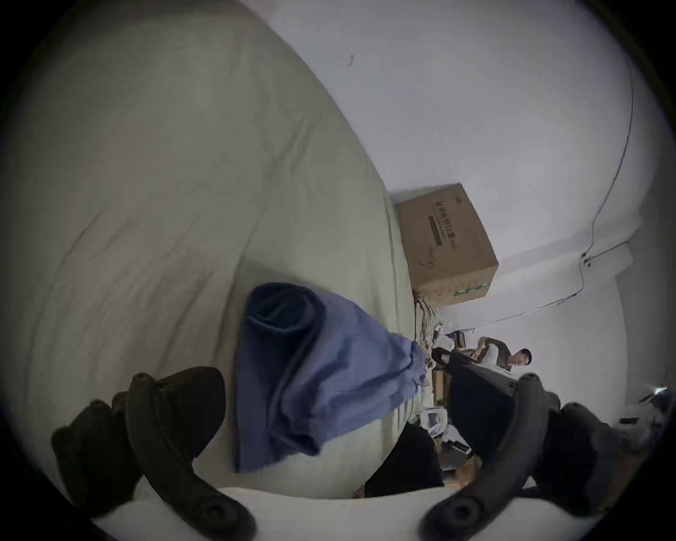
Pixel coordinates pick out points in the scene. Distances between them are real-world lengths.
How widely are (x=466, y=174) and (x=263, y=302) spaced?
136.3 cm

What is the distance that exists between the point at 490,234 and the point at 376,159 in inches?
52.35

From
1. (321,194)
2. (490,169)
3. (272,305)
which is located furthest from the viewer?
(490,169)

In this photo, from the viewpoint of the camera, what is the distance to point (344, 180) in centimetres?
42.8

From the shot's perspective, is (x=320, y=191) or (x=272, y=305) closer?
(x=272, y=305)

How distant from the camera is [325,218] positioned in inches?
11.51

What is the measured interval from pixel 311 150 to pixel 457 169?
42.93 inches

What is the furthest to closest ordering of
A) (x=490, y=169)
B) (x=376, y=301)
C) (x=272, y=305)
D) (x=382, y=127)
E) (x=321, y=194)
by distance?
(x=490, y=169)
(x=382, y=127)
(x=376, y=301)
(x=321, y=194)
(x=272, y=305)

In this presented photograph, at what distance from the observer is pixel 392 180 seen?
109.1 centimetres

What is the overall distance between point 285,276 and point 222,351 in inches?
3.62

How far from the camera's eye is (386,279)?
0.539 m

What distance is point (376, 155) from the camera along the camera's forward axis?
3.072 ft

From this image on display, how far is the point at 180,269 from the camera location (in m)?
0.098

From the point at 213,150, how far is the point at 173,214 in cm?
7.8

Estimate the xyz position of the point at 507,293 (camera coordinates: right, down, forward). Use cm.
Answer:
(252.4, 33.0, 227.8)

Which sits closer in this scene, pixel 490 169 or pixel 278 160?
pixel 278 160

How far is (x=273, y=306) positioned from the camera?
0.149 meters

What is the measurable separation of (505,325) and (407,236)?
2948 mm

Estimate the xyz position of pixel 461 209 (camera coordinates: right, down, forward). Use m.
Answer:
(0.728, -0.366, 1.009)

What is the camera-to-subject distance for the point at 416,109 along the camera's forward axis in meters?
0.681

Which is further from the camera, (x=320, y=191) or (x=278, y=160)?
(x=320, y=191)

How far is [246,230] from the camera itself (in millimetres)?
155

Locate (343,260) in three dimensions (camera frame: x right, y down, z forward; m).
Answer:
(0.008, -0.018, 0.314)
